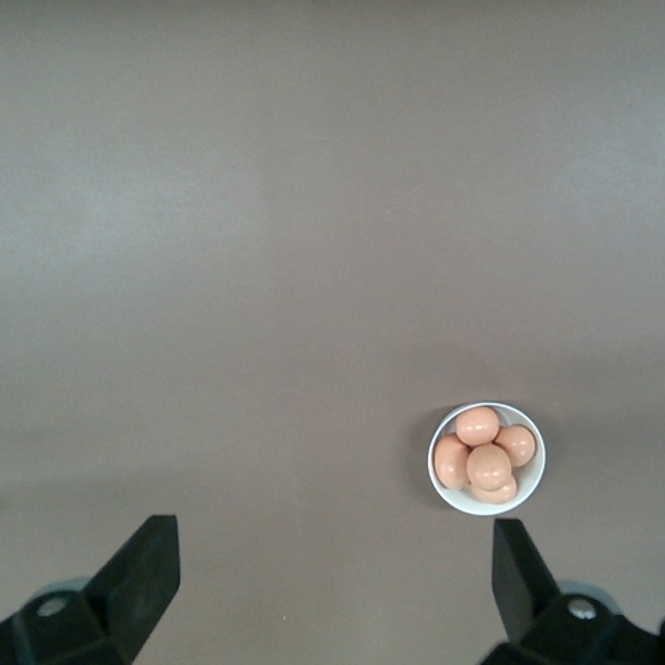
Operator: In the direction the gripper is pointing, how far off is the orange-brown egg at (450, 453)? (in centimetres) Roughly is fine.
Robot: Estimated 37 centimetres.
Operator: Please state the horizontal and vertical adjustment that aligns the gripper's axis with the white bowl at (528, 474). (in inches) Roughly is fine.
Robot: The sideways and vertical offset from the gripper's axis to the white bowl at (528, 474) is 7 inches to the right and 5 inches down.
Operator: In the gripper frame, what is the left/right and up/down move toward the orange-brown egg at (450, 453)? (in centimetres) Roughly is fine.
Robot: Shift 9 centimetres to the right and 10 centimetres down.
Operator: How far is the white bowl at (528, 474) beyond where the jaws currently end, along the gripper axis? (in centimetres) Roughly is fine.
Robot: The white bowl at (528, 474) is 37 centimetres ahead.
